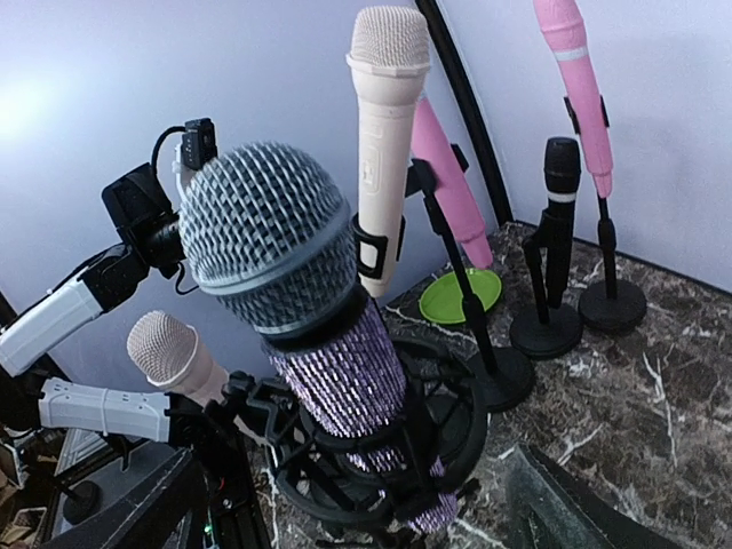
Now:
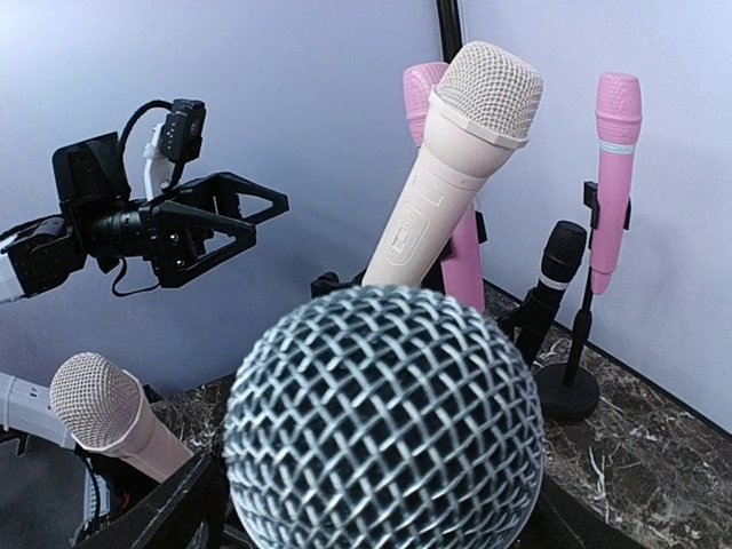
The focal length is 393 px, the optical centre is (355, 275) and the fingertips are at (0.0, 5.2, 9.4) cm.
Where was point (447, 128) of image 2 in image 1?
[364, 78]
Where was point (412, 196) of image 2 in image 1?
[363, 136]
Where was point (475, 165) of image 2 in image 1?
[393, 97]
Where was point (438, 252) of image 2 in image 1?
[404, 178]
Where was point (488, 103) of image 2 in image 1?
[382, 49]
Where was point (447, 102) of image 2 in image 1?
[357, 59]
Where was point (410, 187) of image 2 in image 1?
[361, 131]
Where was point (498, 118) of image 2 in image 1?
[392, 57]
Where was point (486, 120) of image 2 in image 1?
[384, 62]
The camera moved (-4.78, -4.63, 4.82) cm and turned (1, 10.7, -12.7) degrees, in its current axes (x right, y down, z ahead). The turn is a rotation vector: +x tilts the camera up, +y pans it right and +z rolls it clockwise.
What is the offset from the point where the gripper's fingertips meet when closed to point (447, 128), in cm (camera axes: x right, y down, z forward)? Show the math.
In image 1: (364, 78)
Lens distortion: large, but it has little effect on this depth
Without the rotation = (364, 78) rotated by (-1, -10.7, 12.7) degrees = (333, 85)
Disparity in x = 333 - 447 = -114 px
Pixels from centre = 333 - 355 = -22 px
Depth = (focal length * move right - pixels from centre * move ahead) / disparity = (393 * (-4.78) - (-22) * 4.82) / (-114) = (-1878.54 - (-106.04)) / (-114) = -1772.5 / (-114) = 15.5 cm
Right of the camera ~ 3.9 cm
Down from the camera ~ -6.2 cm
From the fingertips = (right, down, depth) - fingertips = (3.9, -6.2, 15.5) - (0.0, 5.2, 9.4) = (3.9, -11.4, 6.1) cm
Would closing now pinch that exact spot? no
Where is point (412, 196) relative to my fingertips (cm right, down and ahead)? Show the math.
In image 1: (363, 136)
Lens distortion: small
Without the rotation = (363, 136) rotated by (-1, -10.7, 12.7) degrees = (320, 140)
Disparity in x = 320 - 412 = -92 px
Pixels from centre = 320 - 355 = -35 px
Depth = (focal length * move right - pixels from centre * move ahead) / disparity = (393 * (-4.78) - (-35) * 4.82) / (-92) = (-1878.54 - (-168.7)) / (-92) = -1709.84 / (-92) = 18.6 cm
Right of the camera = (x - centre x) * depth / focal length = (412 - 355) * 18.6 / 393 = 2.7 cm
Down from the camera = (y - centre y) * depth / focal length = (196 - 275) * 18.6 / 393 = -3.7 cm
From the fingertips = (right, down, depth) - fingertips = (2.7, -3.7, 18.6) - (0.0, 5.2, 9.4) = (2.7, -8.9, 9.2) cm
Would closing now pinch that exact spot? no
